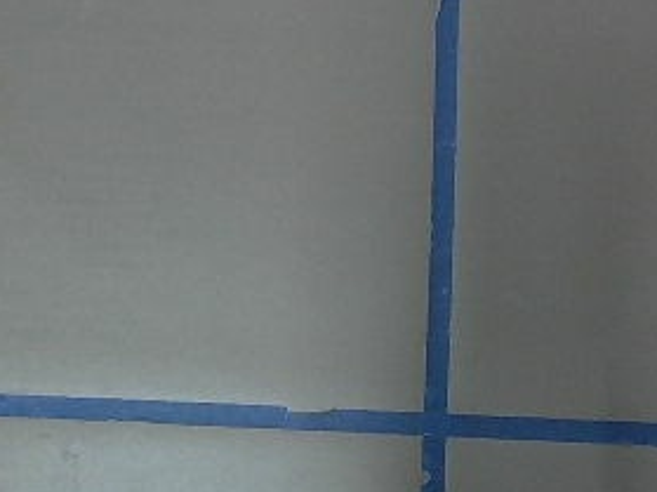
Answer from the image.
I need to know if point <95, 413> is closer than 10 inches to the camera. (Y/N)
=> N.
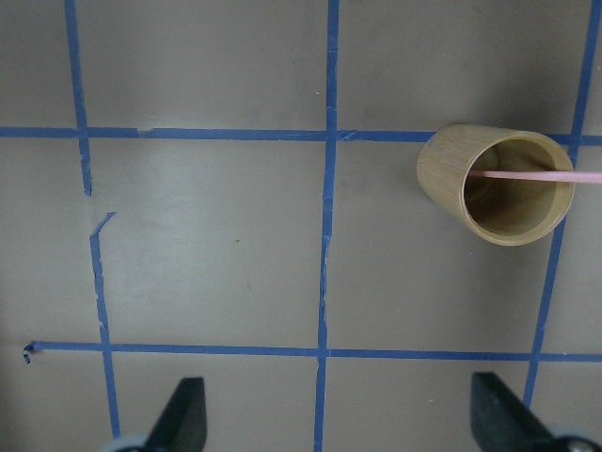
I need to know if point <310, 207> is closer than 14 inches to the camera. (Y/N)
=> N.
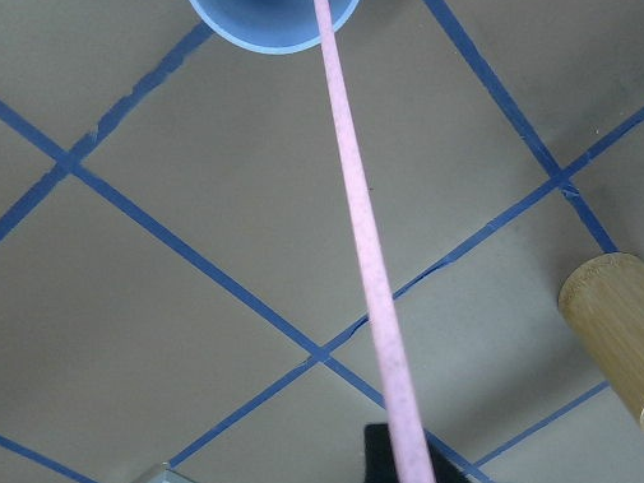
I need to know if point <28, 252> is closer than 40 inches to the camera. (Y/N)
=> Y.
